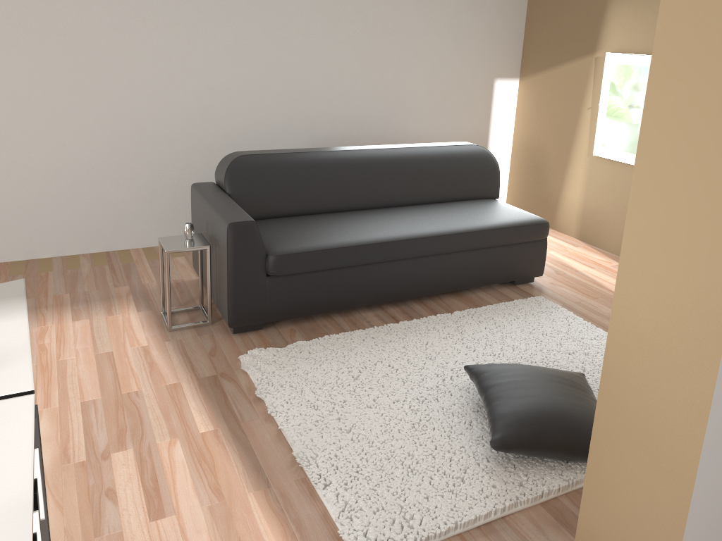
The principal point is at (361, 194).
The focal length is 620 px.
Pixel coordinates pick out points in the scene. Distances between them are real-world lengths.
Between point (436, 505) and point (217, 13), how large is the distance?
355 centimetres

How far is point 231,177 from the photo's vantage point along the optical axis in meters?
3.81

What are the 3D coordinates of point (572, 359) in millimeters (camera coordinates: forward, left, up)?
(3205, -1091, -857)

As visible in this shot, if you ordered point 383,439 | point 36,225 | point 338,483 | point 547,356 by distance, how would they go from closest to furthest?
point 338,483 < point 383,439 < point 547,356 < point 36,225

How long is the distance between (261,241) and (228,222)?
0.69 ft

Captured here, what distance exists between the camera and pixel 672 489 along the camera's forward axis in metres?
1.25

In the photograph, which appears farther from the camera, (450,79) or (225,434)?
(450,79)

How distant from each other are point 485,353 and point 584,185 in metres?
2.46

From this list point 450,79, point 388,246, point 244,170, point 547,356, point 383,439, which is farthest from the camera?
point 450,79

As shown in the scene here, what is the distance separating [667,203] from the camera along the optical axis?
1.22 meters

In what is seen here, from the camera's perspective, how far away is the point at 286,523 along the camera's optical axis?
2.10 metres

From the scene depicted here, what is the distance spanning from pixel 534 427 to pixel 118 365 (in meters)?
1.95

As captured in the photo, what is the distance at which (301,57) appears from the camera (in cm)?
481

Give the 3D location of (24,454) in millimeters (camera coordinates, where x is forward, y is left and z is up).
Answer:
(1355, 735, -570)

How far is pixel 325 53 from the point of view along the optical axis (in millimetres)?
4892

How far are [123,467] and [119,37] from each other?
290cm

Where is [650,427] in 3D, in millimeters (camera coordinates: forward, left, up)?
(1291, -602, -488)

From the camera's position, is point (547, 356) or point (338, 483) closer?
point (338, 483)

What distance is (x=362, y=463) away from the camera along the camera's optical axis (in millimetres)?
2360

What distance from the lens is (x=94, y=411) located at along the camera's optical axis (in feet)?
8.71

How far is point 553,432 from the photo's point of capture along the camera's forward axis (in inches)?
93.6

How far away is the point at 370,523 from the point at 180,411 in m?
1.02

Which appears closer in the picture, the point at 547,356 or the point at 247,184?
the point at 547,356
